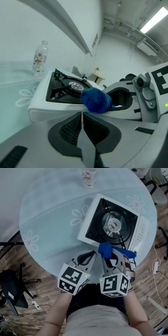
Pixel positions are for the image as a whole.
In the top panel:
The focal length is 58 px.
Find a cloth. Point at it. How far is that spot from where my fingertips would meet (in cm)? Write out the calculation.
Where the fingertips would meet: at (84, 110), depth ≈ 11.0 cm
Cloth: at (95, 99), depth ≈ 10.3 cm
Ahead = object depth - fingertip depth = 10.3 - 11.0 = -0.7 cm
Right of the fingertips ≈ 2.0 cm
Down from the fingertips ≈ -2.5 cm
Total distance = √(ahead² + right² + down²) = √((-0.7)² + 2.0² + (-2.5)²) = 3.3 cm
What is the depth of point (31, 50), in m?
0.495
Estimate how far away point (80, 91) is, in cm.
21.6
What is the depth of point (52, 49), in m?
0.779
